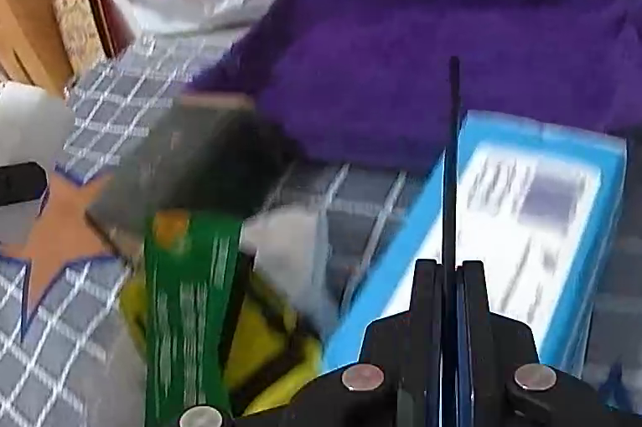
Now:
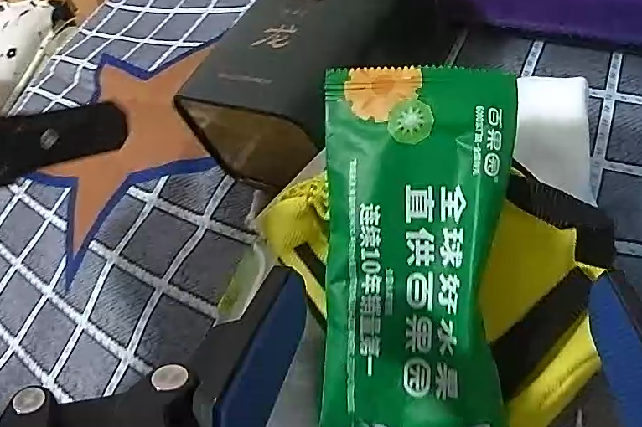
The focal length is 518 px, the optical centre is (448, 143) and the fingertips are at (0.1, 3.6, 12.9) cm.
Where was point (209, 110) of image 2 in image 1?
[103, 226]
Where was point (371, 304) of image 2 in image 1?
[166, 358]
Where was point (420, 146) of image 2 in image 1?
[185, 265]
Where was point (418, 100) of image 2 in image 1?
[186, 235]
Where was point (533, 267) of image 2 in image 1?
[259, 346]
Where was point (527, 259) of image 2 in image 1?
[257, 341]
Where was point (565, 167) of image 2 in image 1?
[296, 278]
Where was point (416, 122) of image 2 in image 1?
[183, 250]
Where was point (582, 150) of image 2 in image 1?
[309, 267]
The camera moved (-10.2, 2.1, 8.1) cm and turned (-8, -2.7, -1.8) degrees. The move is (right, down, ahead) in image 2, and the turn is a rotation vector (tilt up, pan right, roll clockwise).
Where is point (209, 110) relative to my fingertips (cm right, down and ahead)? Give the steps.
Match in image 1: (103, 226)
Lens distortion: too large to triangulate
Estimated depth ≈ 19.7 cm
Right of the camera ≈ -9.9 cm
Down from the camera ≈ -1.4 cm
Offset = (right, down, depth) - fingertips = (-9.9, -1.4, 19.7) - (0.1, 3.6, 12.9) = (-10.0, -5.0, 6.8) cm
Between the fingers? no
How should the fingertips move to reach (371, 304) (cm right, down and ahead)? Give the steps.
Match in image 1: (166, 358)
Lens distortion: too large to triangulate
Estimated depth ≈ 13.2 cm
Right of the camera ≈ -2.0 cm
Down from the camera ≈ 4.3 cm
Offset = (right, down, depth) - fingertips = (-2.0, 4.3, 13.2) - (0.1, 3.6, 12.9) = (-2.1, 0.7, 0.3) cm
Between the fingers? maybe
